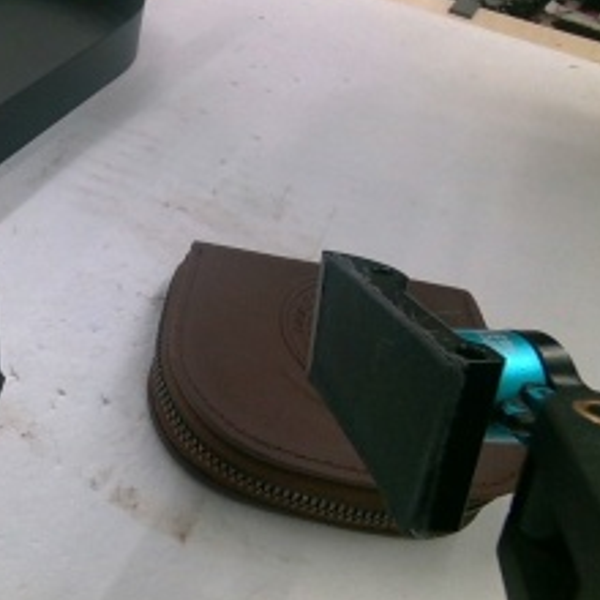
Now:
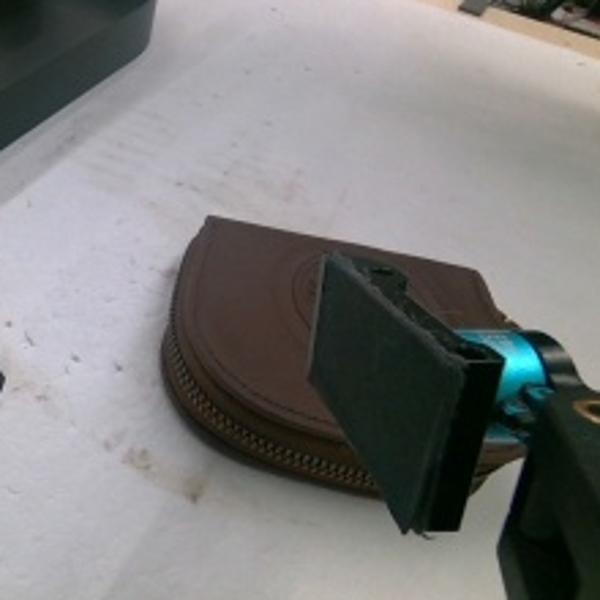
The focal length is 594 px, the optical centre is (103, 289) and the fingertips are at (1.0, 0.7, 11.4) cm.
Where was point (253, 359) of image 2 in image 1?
[239, 393]
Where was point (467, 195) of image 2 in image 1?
[459, 208]
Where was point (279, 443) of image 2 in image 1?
[267, 480]
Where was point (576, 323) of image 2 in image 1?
[572, 336]
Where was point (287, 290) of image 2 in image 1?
[275, 318]
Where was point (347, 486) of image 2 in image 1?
[340, 522]
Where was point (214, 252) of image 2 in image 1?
[199, 278]
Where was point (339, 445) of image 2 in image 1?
[327, 483]
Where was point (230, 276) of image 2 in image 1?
[216, 304]
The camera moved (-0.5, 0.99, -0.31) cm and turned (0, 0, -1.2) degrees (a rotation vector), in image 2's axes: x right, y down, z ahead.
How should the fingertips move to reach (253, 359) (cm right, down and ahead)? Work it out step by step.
Match in image 1: (239, 393)
Lens distortion: small
Corrected for the turn = (239, 393) rotated by (0, 0, 1.2) degrees = (237, 396)
Disparity in y = 396 - 359 = 37 px
Pixels from centre = 396 - 289 = 107 px
Depth = (focal length × move down - pixels from centre × move ahead) / disparity = (594 × 0.99 - 107 × (-0.31)) / 37 = (588.06 - (-33.17)) / 37 = 621.23 / 37 = 16.8 cm
Right of the camera = (x - centre x) × depth / focal length = (253 - 103) × 16.8 / 594 = 4.2 cm
Down from the camera = (y - centre y) × depth / focal length = (359 - 289) × 16.8 / 594 = 2.0 cm
Offset = (right, down, depth) - fingertips = (4.2, 2.0, 16.8) - (1.0, 0.7, 11.4) = (3.2, 1.3, 5.4) cm
Is that point where the fingertips would close? no
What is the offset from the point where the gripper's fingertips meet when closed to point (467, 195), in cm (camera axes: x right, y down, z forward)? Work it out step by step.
Match in image 1: (459, 208)
Lens distortion: small
Corrected for the turn = (459, 208) rotated by (0, 0, 1.2) degrees = (461, 215)
Disparity in y = 215 - 195 = 20 px
Pixels from centre = 215 - 289 = -74 px
Depth = (focal length × move down - pixels from centre × move ahead) / disparity = (594 × 0.99 - (-74) × (-0.31)) / 20 = (588.06 - 22.94) / 20 = 565.12 / 20 = 28.3 cm
Right of the camera = (x - centre x) × depth / focal length = (467 - 103) × 28.3 / 594 = 17.3 cm
Down from the camera = (y - centre y) × depth / focal length = (195 - 289) × 28.3 / 594 = -4.5 cm
Offset = (right, down, depth) - fingertips = (17.3, -4.5, 28.3) - (1.0, 0.7, 11.4) = (16.3, -5.2, 16.9) cm
Is that point where the fingertips would close? no
